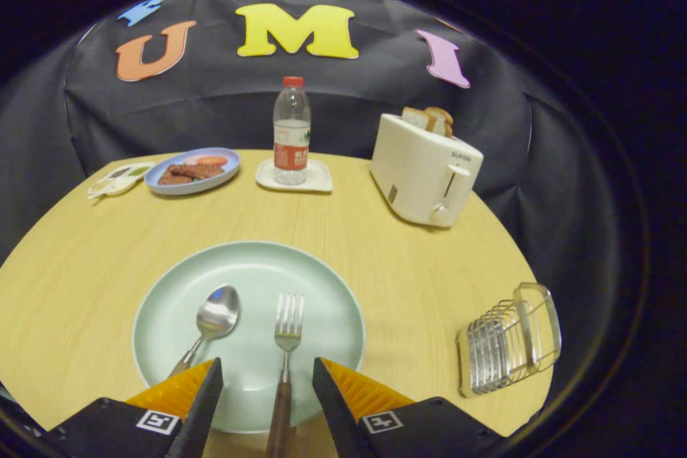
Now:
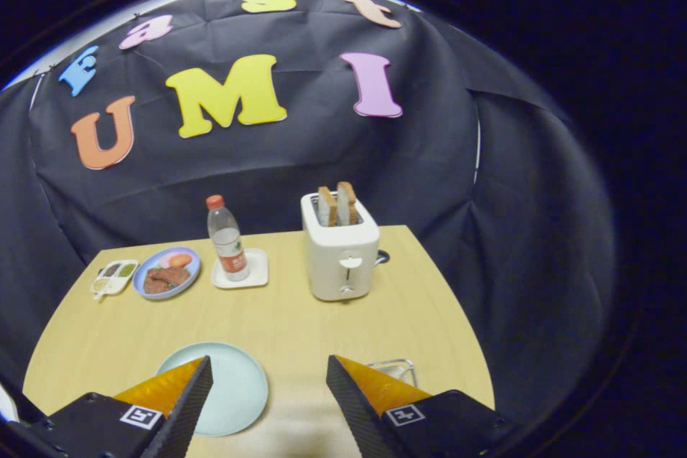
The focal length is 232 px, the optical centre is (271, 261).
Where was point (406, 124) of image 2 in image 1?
[470, 99]
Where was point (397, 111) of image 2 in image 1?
[465, 83]
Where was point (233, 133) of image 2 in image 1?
[298, 59]
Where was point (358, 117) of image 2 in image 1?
[429, 76]
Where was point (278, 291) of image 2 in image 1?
[346, 203]
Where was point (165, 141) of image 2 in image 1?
[219, 58]
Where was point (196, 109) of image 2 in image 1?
[262, 34]
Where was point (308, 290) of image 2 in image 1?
[385, 208]
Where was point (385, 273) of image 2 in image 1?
[456, 214]
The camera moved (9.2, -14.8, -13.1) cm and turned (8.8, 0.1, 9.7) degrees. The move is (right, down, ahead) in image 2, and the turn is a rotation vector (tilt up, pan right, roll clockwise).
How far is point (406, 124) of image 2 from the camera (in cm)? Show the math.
Same point in image 1: (470, 99)
Lens distortion: too large to triangulate
Depth by eye ≈ 51.5 cm
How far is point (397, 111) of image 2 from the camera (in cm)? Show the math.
Same point in image 1: (465, 83)
Lens distortion: too large to triangulate
Depth by eye ≈ 48.3 cm
